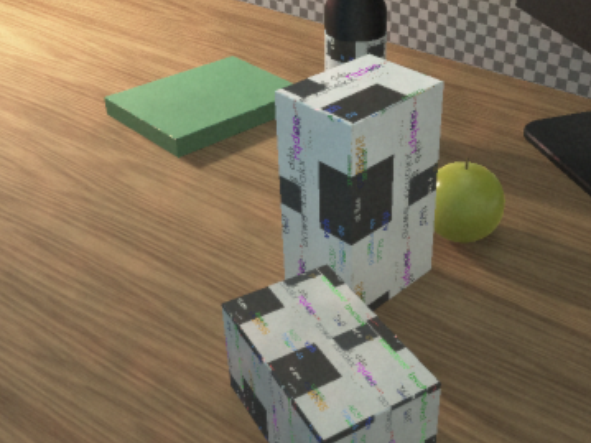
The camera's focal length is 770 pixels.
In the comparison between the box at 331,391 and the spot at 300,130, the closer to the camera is the box at 331,391.
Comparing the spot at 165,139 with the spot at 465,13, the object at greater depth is the spot at 465,13.
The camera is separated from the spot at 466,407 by 0.50 meters.
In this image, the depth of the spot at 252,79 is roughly 0.88 meters.
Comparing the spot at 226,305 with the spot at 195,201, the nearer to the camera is the spot at 226,305.
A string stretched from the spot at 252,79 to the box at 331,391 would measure 0.52 meters.
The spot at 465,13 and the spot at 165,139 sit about 0.51 meters from each other.
